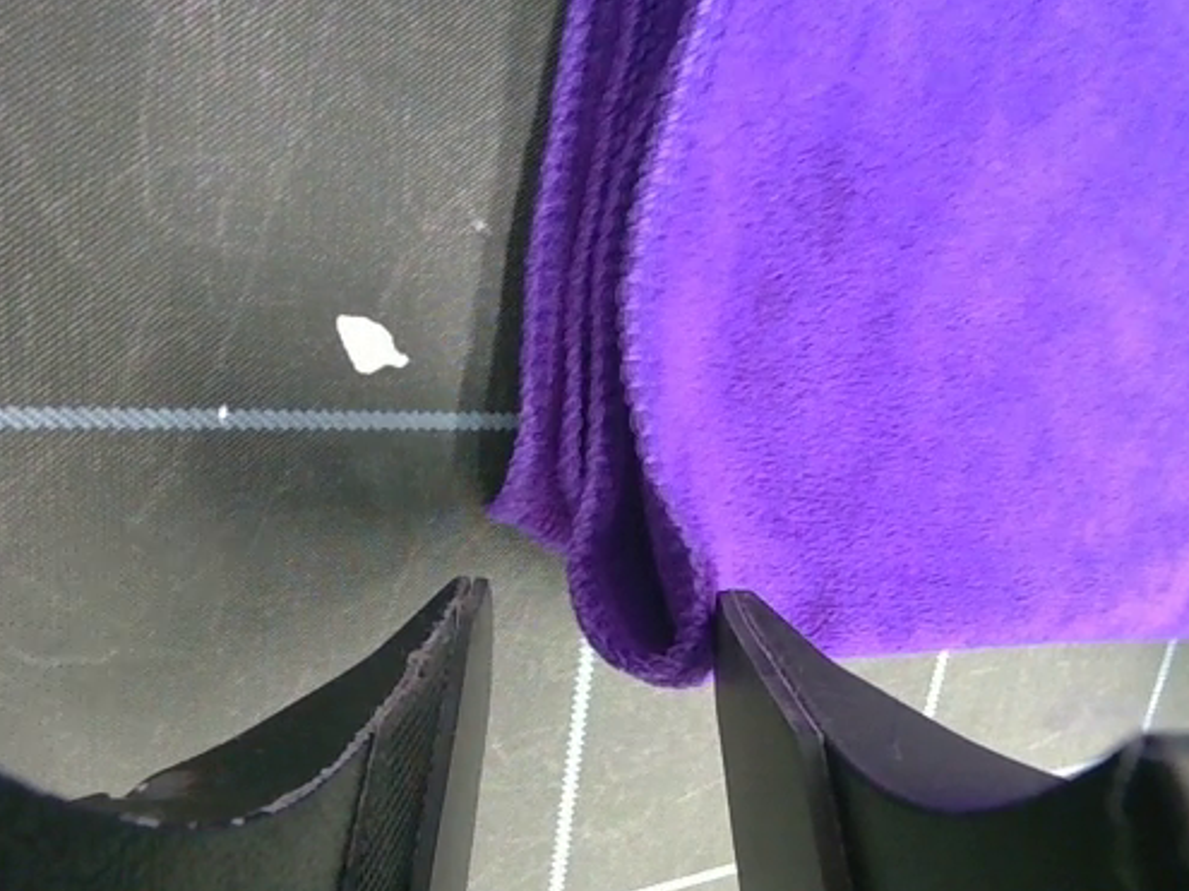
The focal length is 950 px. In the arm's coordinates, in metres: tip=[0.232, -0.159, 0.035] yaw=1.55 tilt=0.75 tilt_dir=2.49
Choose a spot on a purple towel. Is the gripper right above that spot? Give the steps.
Purple towel: pixel (959, 291)
Where the gripper would land: (577, 588)
Error right in the image ≈ 0.088 m
Error up in the image ≈ 0.045 m
Image right, in the arm's axes = (cos(yaw), sin(yaw)) = (cos(1.55), sin(1.55)) = (0.021, 1.000)
Image up, in the arm's axes = (-sin(yaw), cos(yaw)) = (-1.000, 0.021)
Move = error right * image right + error up * image up = 0.088 * (0.021, 1.000) + 0.045 * (-1.000, 0.021) = (-0.043, 0.089) m
Target = tip + move = (0.232, -0.159) + (-0.043, 0.089) = (0.189, -0.070) m
Length of the move = sqrt((-0.043)^2 + 0.089^2) = 0.099 m
Lined up (within 0.02 m)? 0.099 >= 0.02, so no
